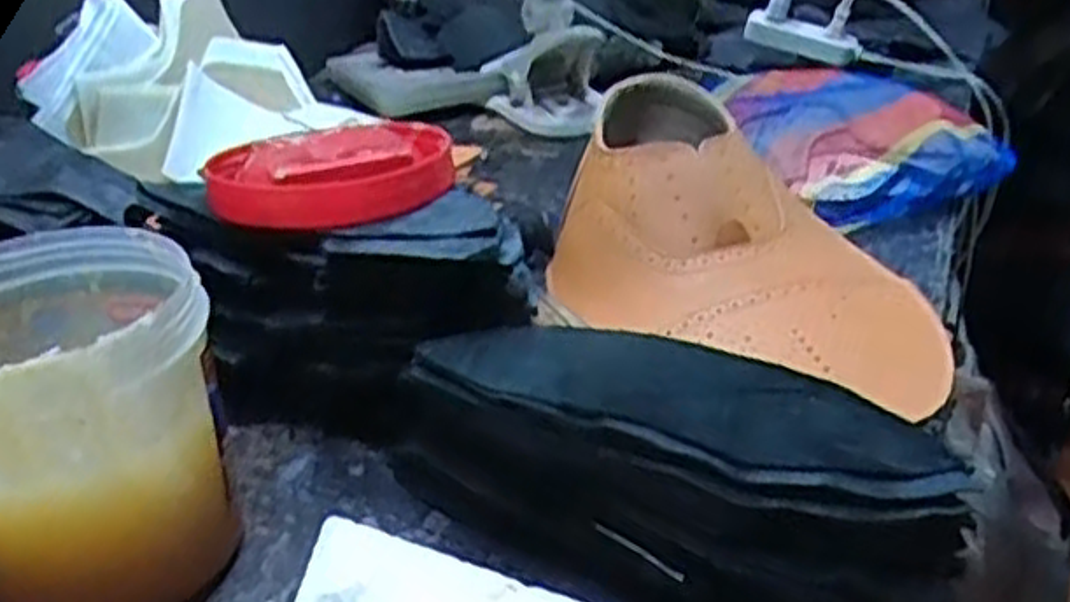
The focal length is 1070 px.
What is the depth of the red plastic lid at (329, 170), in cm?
52.4
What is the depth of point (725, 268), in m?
0.574
